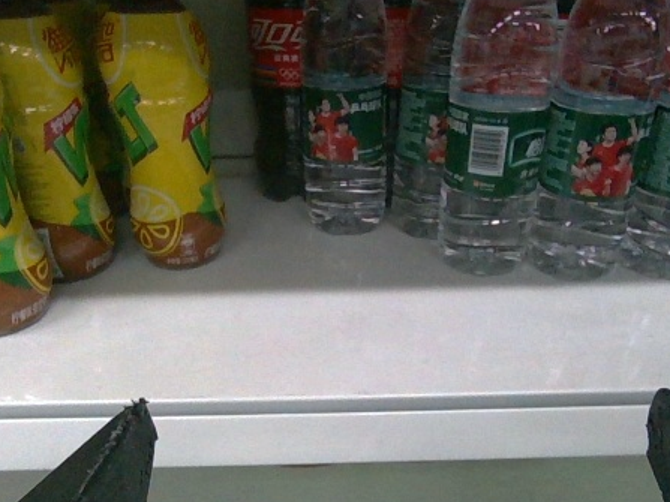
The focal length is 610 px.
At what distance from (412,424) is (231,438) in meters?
0.093

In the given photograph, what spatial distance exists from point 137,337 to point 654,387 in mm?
291

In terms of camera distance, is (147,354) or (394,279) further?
(394,279)

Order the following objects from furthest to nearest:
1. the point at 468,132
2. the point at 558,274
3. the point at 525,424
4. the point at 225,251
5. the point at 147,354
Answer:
the point at 225,251, the point at 558,274, the point at 468,132, the point at 147,354, the point at 525,424

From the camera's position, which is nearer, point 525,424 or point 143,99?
point 525,424

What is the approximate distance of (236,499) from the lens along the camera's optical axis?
0.543 m

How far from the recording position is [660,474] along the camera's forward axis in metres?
0.095

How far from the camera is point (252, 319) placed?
14.78 inches

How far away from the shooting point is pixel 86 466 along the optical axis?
8.0cm

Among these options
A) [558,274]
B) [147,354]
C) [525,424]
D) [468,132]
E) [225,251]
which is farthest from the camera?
[225,251]

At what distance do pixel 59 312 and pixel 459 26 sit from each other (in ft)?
0.997

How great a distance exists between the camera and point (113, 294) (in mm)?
403

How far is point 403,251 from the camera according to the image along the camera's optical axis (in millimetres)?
456

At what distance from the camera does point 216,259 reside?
446 mm

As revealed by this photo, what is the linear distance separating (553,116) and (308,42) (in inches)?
6.78

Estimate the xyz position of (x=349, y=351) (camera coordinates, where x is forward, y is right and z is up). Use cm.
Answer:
(34.7, 0.9, -5.8)

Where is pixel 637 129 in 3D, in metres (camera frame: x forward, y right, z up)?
(0.361, 0.179, 0.072)

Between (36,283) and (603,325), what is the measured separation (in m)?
0.343

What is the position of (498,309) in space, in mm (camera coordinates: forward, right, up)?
(383, 104, -38)

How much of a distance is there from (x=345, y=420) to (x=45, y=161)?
239mm

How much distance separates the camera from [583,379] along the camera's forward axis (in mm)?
320

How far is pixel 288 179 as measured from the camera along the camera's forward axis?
0.528 metres
